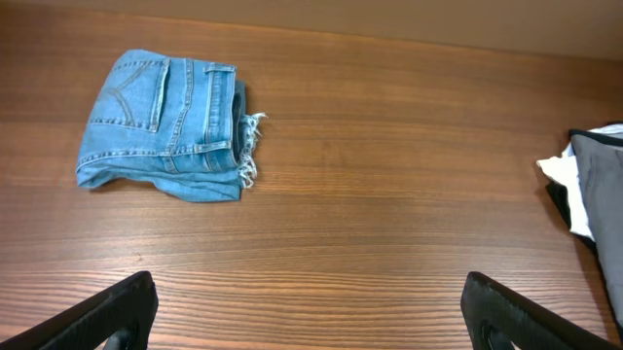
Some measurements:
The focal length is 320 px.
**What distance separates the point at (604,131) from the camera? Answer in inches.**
25 in

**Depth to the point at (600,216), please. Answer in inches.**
20 in

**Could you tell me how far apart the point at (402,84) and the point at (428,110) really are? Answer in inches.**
3 in

